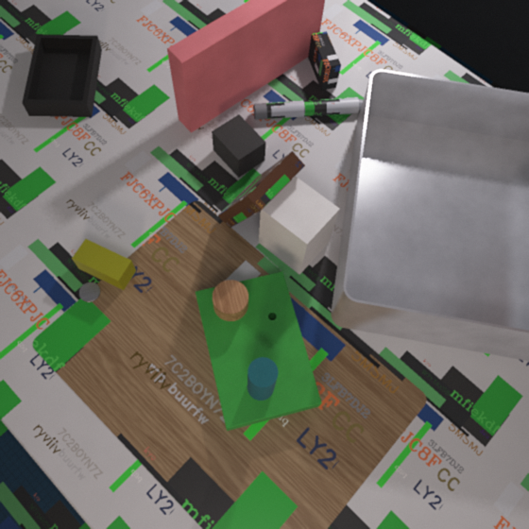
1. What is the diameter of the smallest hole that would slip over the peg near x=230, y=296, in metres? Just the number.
0.034
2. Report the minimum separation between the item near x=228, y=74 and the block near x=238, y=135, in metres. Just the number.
0.035
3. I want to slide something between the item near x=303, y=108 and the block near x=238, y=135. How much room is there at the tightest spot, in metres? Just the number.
0.025
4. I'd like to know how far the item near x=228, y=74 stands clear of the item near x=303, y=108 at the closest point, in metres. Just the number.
0.021
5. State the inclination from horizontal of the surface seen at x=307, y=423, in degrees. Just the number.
0
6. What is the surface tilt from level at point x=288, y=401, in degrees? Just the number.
0
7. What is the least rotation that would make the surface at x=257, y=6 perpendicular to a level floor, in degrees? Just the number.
90
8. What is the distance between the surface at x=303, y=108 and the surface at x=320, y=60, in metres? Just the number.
0.063
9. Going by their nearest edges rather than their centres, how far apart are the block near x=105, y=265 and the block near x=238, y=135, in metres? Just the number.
0.157
